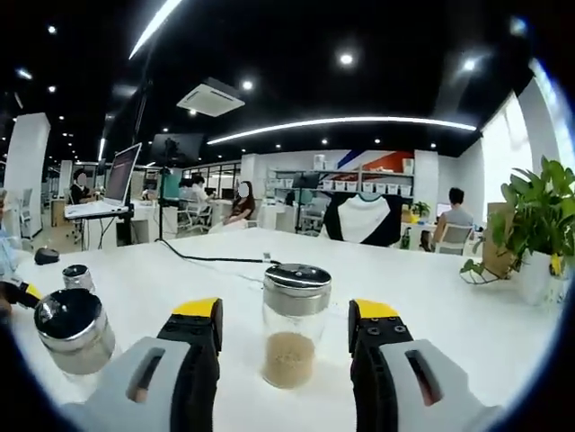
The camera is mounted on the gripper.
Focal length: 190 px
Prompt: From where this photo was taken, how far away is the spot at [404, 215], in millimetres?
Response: 2222 millimetres or so.

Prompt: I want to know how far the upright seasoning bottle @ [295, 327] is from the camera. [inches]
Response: It's 4.8 inches away.

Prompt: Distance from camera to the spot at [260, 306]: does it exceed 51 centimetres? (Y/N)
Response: N.

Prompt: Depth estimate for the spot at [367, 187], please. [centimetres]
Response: 427.8 centimetres.

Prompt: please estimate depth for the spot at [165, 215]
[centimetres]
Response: It's about 174.5 centimetres away.

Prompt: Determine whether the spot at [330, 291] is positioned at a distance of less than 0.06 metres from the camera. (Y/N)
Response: N.

